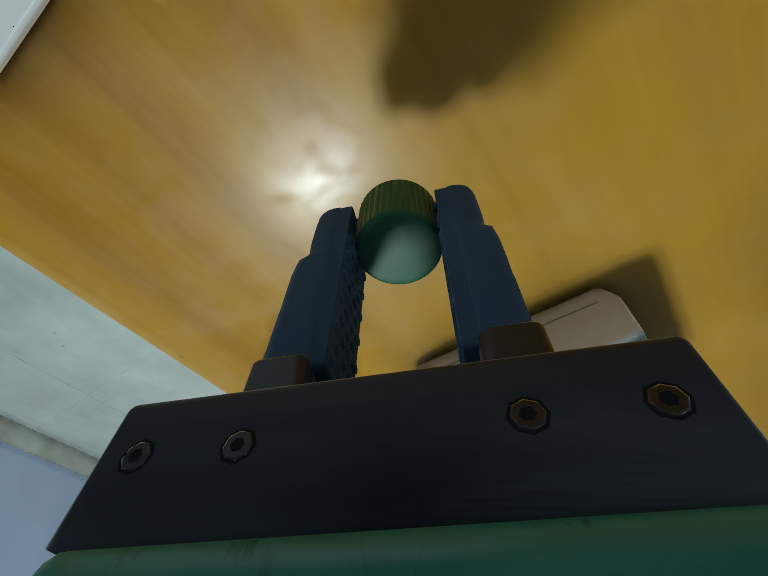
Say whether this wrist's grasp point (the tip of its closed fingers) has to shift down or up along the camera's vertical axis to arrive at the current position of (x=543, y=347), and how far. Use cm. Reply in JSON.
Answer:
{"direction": "down", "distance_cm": 2.8}

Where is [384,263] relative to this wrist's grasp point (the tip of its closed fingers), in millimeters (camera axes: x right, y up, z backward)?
(-4, -13, 10)

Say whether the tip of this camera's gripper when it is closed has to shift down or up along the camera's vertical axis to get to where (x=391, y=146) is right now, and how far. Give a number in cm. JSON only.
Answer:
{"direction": "up", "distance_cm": 4.0}

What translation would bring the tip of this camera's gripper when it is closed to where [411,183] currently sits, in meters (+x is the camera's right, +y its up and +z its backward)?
(0.003, 0.011, 0.005)

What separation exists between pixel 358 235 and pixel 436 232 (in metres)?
0.020

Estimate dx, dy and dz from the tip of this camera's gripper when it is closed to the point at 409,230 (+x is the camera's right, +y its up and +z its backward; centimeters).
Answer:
(0.2, -0.5, 1.7)

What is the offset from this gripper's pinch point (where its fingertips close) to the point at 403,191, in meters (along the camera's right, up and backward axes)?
(0.001, 0.007, 0.011)

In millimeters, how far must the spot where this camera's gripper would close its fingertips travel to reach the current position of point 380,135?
62

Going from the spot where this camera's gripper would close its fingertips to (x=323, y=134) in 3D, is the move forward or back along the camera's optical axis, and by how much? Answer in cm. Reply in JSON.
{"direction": "forward", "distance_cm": 4.4}

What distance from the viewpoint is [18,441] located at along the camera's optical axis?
1.670 m

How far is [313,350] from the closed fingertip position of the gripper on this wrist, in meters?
0.059

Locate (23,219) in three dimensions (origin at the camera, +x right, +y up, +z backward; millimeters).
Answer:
(-174, 33, -192)

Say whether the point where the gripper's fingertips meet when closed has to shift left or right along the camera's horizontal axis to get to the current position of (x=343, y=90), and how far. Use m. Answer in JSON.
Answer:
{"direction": "left", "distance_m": 0.020}

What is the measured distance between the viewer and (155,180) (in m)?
0.178

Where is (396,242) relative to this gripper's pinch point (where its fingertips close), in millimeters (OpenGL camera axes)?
(-1, -7, 15)

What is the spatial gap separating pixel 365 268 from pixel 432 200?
0.092ft

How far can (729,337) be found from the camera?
9.09 inches

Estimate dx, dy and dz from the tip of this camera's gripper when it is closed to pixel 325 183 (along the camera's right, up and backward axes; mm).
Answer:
(-30, 27, -57)

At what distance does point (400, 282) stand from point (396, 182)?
2.8 cm

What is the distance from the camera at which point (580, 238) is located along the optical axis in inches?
7.54
